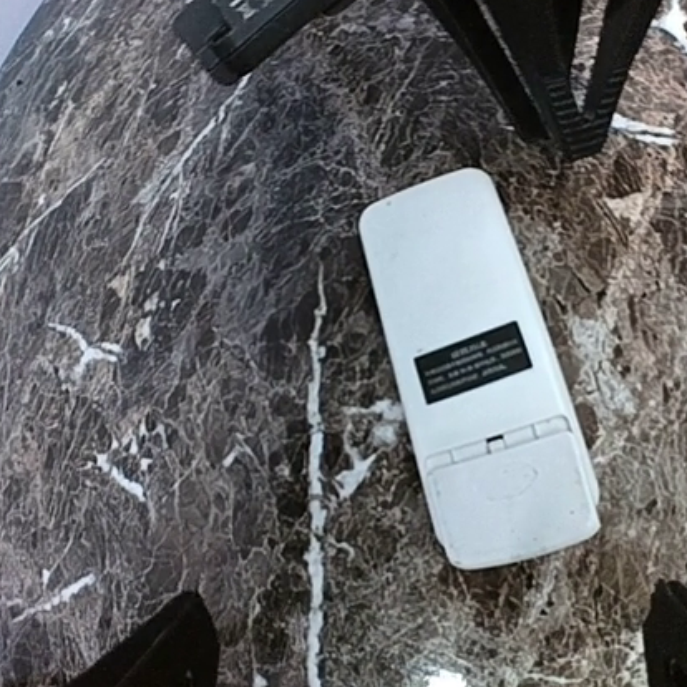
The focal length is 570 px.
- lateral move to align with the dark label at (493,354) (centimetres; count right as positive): 2.1
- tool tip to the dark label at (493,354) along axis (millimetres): 102
